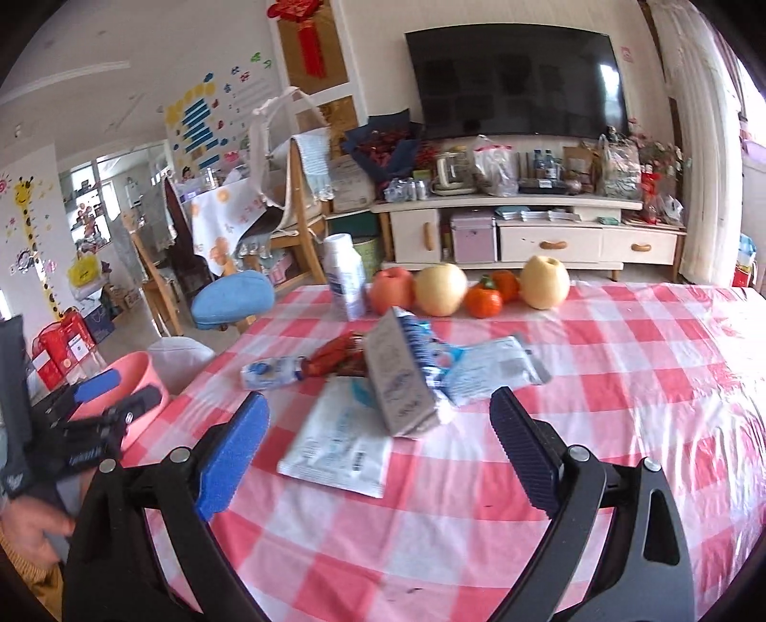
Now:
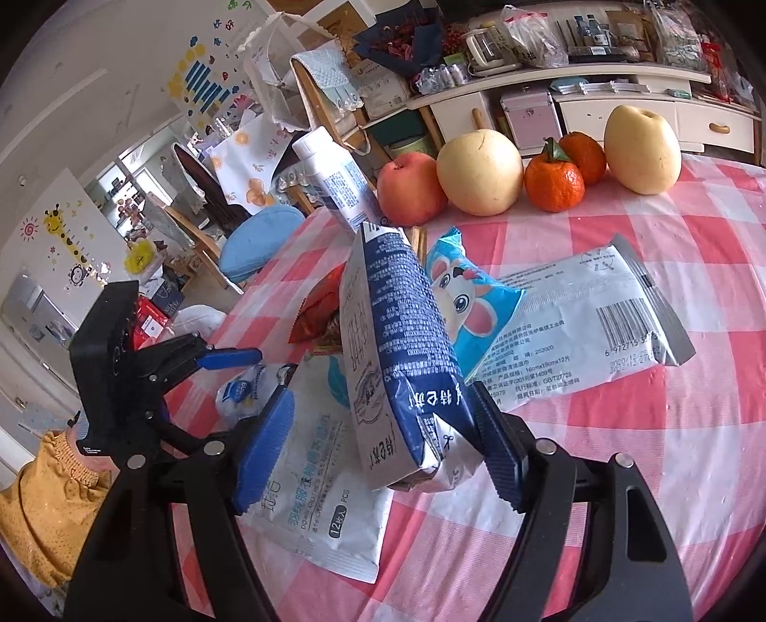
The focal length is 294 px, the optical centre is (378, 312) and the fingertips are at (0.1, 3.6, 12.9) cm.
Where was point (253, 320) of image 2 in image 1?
[256, 359]
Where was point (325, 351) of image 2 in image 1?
[346, 375]
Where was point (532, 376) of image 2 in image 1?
[469, 388]
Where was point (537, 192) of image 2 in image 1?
[472, 306]
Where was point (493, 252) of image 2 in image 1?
[444, 336]
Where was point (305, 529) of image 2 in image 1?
[335, 467]
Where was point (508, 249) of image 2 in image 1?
[452, 335]
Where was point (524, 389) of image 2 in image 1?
[466, 393]
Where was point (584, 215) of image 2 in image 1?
[499, 320]
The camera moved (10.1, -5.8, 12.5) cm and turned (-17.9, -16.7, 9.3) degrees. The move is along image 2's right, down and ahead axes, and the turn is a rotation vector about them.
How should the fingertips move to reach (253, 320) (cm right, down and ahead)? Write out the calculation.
Same point in image 1: (256, 359)
Lens distortion: small
Without the rotation = (256, 359) rotated by (17.9, 16.7, -9.3) degrees = (350, 277)
Disparity in x = 350 - 253 = 97 px
Pixels from centre = 350 - 378 = -28 px
Depth = (focal length * move right - pixels from centre * move ahead) / disparity = (294 * 10.1 - (-28) * 12.5) / 97 = (2969.4 - (-350)) / 97 = 3319.4 / 97 = 34.2 cm
Right of the camera: about -15.6 cm
Down from the camera: about 1.0 cm
From the fingertips = (right, down, depth) - fingertips = (-15.6, 1.0, 34.2) - (0.1, 3.6, 12.9) = (-15.7, -2.6, 21.3) cm
Between the fingers? no
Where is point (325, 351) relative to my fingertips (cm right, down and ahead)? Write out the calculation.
Same point in image 1: (346, 375)
Lens distortion: small
Without the rotation = (346, 375) rotated by (17.9, 16.7, -9.3) degrees = (436, 279)
Disparity in x = 436 - 325 = 111 px
Pixels from centre = 436 - 378 = 58 px
Depth = (focal length * move right - pixels from centre * move ahead) / disparity = (294 * 10.1 - 58 * 12.5) / 111 = (2969.4 - 725) / 111 = 2244.4 / 111 = 20.2 cm
Right of the camera = (x - centre x) * depth / focal length = (325 - 378) * 20.2 / 294 = -3.6 cm
Down from the camera = (y - centre y) * depth / focal length = (351 - 312) * 20.2 / 294 = 2.7 cm
From the fingertips = (right, down, depth) - fingertips = (-3.6, 2.7, 20.2) - (0.1, 3.6, 12.9) = (-3.7, -0.9, 7.3) cm
Between the fingers? no
